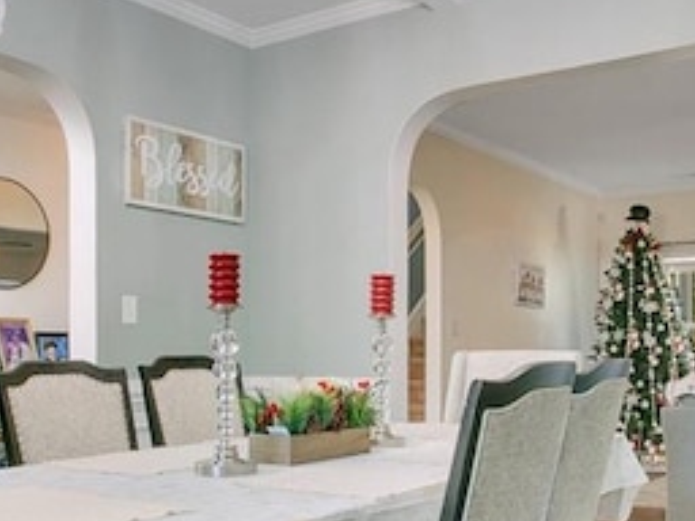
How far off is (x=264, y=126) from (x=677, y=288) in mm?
5690

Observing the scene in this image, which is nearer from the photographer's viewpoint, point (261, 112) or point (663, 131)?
point (261, 112)

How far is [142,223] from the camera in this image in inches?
158

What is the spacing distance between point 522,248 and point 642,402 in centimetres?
166

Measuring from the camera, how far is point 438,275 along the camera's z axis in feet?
21.4

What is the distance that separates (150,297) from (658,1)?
2361 millimetres

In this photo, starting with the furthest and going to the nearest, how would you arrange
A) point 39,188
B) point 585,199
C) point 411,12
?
point 585,199 > point 39,188 > point 411,12

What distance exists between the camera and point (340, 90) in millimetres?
4378

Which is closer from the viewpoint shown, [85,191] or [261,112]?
[85,191]

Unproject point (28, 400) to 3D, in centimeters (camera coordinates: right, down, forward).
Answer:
(-90, 40, 251)

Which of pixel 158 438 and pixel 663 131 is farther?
pixel 663 131

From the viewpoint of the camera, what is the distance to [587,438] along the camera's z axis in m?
2.07

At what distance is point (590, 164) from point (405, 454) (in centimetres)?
599

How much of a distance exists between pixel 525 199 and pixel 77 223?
4.73 meters

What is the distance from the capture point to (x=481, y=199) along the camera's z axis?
706cm

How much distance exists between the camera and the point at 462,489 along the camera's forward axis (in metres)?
1.52

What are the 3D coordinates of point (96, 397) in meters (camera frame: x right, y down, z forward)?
(-0.77, 0.42, 2.71)

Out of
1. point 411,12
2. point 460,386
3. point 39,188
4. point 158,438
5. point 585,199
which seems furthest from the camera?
point 585,199

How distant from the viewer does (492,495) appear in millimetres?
1589

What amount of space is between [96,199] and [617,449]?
90.9 inches

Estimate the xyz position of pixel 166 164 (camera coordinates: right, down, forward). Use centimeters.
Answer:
(-82, -42, 415)

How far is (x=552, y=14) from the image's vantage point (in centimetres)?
381

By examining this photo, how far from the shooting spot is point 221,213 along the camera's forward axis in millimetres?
4419
